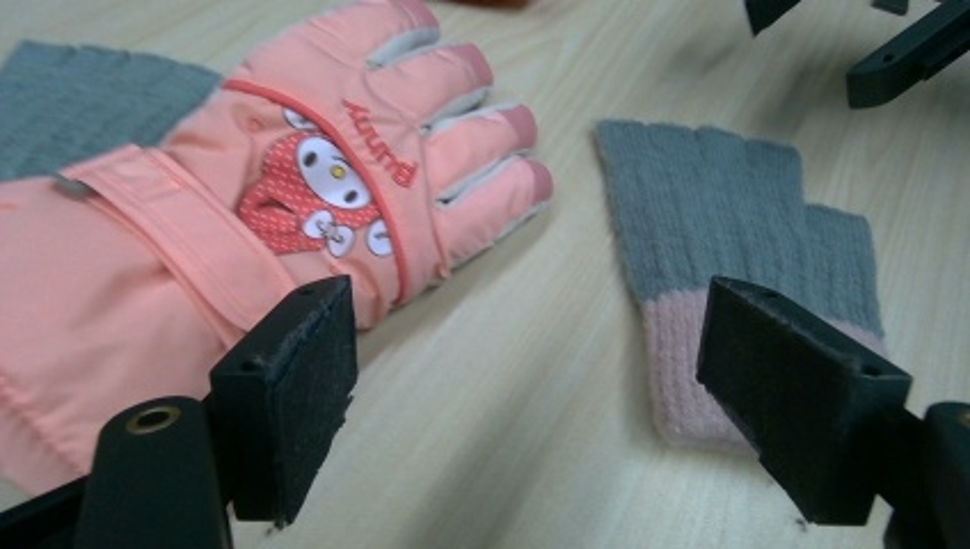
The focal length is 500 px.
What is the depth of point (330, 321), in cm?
8.4
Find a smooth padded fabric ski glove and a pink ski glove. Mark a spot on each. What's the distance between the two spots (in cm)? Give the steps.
Smooth padded fabric ski glove: pixel (337, 170), depth ≈ 16.3 cm
Pink ski glove: pixel (390, 177), depth ≈ 16.7 cm
Offset across the image ≈ 1.7 cm
Depth offset = 16.7 − 16.3 = 0.4 cm
Straight-line distance = √(offset across the image² + depth offset²) = √(1.7² + 0.4²) = 1.7 cm
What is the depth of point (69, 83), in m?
0.217
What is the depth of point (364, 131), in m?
0.165
